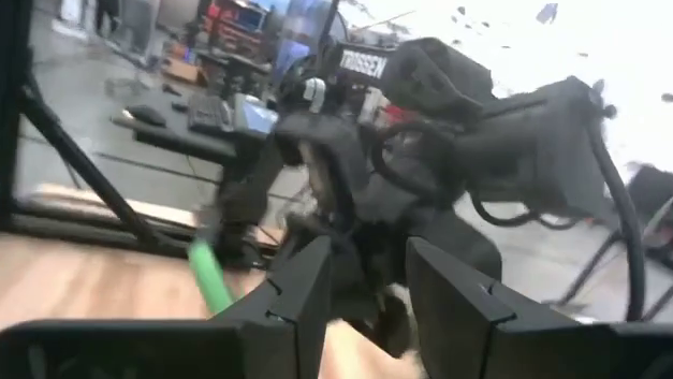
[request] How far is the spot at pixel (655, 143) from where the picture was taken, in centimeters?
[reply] 294.7
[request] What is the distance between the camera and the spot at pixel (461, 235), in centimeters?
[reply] 20.6
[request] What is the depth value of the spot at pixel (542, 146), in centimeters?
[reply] 18.8
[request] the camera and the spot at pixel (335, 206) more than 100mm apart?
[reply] yep
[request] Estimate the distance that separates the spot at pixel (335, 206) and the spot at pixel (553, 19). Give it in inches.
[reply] 174.5
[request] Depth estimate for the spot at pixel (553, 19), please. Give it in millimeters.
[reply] 3586
